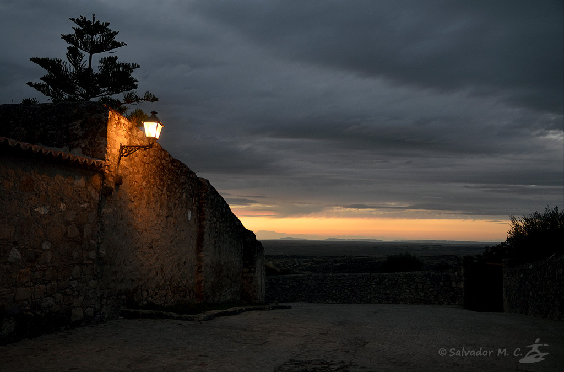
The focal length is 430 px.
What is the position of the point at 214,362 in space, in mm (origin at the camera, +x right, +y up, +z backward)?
(-801, -2100, -5070)

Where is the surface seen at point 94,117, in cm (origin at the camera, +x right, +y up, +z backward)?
(-344, 126, -783)

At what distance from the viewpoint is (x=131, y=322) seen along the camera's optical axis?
7.43 meters

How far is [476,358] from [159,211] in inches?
265

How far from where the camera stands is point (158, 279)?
30.5 feet

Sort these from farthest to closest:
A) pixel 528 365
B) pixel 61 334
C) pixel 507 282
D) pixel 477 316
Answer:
pixel 507 282
pixel 477 316
pixel 61 334
pixel 528 365

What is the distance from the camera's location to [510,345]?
6258mm

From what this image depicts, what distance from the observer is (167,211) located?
9.76m

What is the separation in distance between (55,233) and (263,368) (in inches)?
151

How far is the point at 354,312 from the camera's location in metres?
12.8

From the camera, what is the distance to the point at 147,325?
723 cm

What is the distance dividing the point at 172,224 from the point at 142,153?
2011mm

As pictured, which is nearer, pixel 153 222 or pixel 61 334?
pixel 61 334

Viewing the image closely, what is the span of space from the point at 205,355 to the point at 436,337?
12.8 ft

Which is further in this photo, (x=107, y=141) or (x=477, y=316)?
(x=477, y=316)

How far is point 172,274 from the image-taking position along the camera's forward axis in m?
9.93

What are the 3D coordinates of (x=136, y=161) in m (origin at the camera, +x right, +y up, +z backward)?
(-2.91, 0.48, -8.52)

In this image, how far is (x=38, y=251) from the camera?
617cm

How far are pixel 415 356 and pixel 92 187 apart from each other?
561 centimetres

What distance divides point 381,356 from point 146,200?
18.5 ft

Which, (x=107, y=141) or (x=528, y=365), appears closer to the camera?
(x=528, y=365)

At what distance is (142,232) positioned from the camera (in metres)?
8.73

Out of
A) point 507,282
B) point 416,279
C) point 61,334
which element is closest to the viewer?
point 61,334
